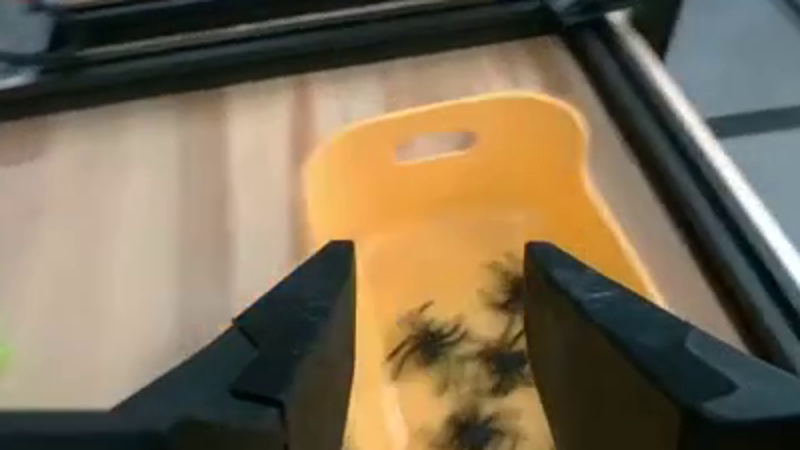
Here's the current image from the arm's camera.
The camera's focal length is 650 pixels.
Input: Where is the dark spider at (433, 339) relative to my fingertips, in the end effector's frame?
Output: The gripper should go 4 mm to the right, 86 mm down and 104 mm forward.
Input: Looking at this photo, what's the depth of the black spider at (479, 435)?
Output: Looks like 214 mm.
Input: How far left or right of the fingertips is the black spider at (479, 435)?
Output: About 18 mm to the right.
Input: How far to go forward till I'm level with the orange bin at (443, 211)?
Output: 148 mm from the fingertips.
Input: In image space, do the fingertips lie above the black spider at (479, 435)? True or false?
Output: True.
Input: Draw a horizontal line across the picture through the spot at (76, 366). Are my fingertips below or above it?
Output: The fingertips appear above the spot at (76, 366) in the picture.
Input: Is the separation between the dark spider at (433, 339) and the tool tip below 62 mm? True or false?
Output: false
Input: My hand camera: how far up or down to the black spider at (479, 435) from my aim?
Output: Shift 102 mm down to line up.
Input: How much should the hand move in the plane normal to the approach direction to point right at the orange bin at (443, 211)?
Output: Aligning the claw with the orange bin at (443, 211) in the end effector's frame takes 10 mm to the right and 55 mm down.
